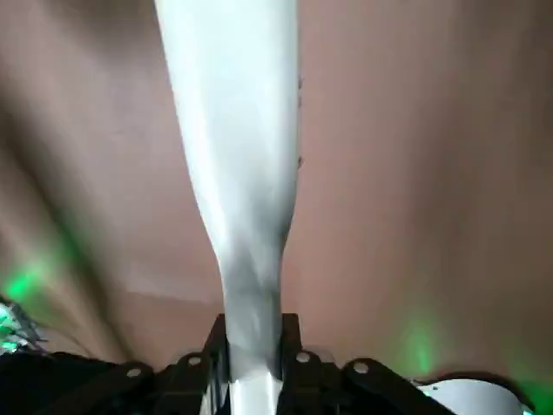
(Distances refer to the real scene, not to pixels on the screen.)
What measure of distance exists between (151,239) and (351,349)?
374mm

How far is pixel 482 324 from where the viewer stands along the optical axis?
462 millimetres

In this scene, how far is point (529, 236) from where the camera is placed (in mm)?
365

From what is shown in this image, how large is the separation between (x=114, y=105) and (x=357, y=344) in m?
0.50

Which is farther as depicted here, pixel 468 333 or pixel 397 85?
pixel 468 333

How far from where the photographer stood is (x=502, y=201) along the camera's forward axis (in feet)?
1.14

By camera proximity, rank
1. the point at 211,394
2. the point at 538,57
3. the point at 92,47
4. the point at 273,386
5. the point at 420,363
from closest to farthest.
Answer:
the point at 211,394
the point at 273,386
the point at 538,57
the point at 92,47
the point at 420,363

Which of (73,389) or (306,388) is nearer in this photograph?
(306,388)

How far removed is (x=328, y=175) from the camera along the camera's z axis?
1.227 feet

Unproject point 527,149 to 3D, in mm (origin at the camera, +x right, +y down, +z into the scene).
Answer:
(235, -54, 312)

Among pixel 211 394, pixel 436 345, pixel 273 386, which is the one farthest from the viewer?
pixel 436 345

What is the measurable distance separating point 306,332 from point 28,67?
1.744 feet

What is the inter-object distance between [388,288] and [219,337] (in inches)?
15.02

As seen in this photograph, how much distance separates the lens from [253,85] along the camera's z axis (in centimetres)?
10.2

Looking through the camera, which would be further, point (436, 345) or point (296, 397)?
point (436, 345)

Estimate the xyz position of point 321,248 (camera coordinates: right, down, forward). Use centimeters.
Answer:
(5.9, 5.3, 44.2)

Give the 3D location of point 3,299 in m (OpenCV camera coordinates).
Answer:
(-0.622, 0.210, 0.766)

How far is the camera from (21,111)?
16.75 inches

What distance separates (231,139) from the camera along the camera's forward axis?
0.11 m

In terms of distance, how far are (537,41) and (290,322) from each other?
294 millimetres

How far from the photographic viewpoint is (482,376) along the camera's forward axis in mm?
529

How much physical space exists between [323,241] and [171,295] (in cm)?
31.5

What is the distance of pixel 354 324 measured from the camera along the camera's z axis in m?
0.53
